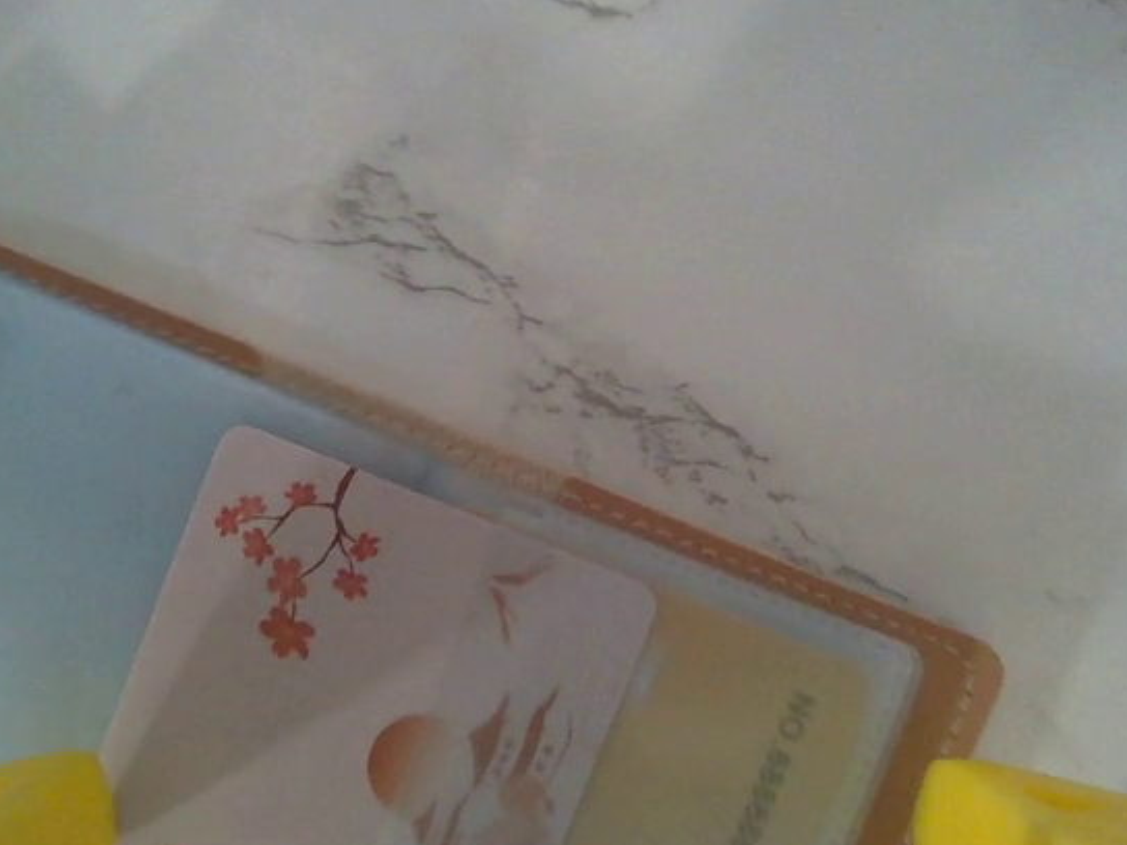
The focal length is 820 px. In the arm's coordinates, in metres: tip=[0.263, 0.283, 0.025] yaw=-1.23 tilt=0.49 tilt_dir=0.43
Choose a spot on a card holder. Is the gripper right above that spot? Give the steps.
Card holder: pixel (38, 417)
Where the gripper would land: (514, 797)
Error right in the image ≈ -0.055 m
Error up in the image ≈ 0.044 m
Image right, in the arm's axes = (cos(yaw), sin(yaw)) = (cos(-1.23), sin(-1.23)) = (0.334, -0.942)
Image up, in the arm's axes = (-sin(yaw), cos(yaw)) = (0.942, 0.334)
Move = error right · image right + error up · image up = -0.055 · (0.334, -0.942) + 0.044 · (0.942, 0.334) = (0.023, 0.067) m
Goal = tip + move = (0.263, 0.283) + (0.023, 0.067) = (0.286, 0.350) m
Distance to move = √(0.023² + 0.067²) = 0.071 m
Lined up (within 0.02 m)? 0.071 ≥ 0.02, so no
